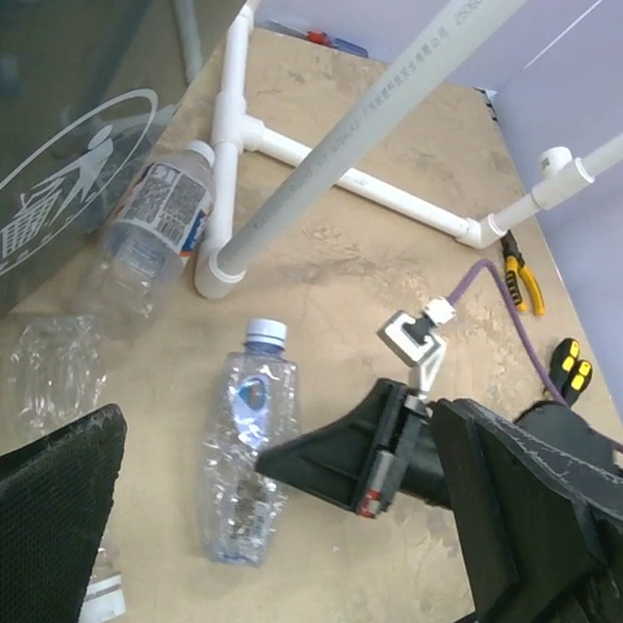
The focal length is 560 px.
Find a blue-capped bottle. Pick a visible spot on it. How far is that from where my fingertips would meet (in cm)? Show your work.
Where the fingertips would meet: at (289, 408), depth: about 14.8 cm
Blue-capped bottle: at (256, 408), depth: about 42.7 cm
Forward = object depth - fingertip depth = 42.7 - 14.8 = 27.9 cm
Right of the fingertips: about -4.1 cm
Down from the fingertips: about 4.6 cm
Distance = sqrt(forward^2 + right^2 + down^2) = sqrt(27.9^2 + (-4.1)^2 + 4.6^2) = 28.6 cm
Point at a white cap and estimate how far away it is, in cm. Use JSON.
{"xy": [268, 331], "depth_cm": 43.4}
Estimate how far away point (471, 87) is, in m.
0.972
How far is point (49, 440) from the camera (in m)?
0.109
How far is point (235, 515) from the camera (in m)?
0.402
